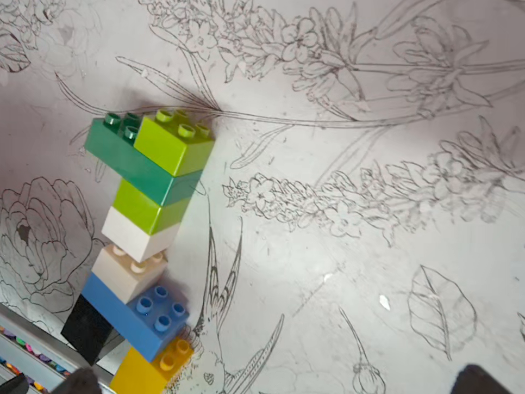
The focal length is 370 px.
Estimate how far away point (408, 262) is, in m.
0.200
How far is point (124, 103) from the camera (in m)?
0.247
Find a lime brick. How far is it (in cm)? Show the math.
Location: (151, 217)
Endpoints: (114, 201), (181, 220)
Size in the image = √((181 − 114)² + (220 − 201)²) = 70 px
True size ≈ 4.1 cm
Depth = focal length × true size / size in the image = 370 × 4.1 / 70 = 21.7 cm
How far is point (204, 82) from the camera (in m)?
0.225
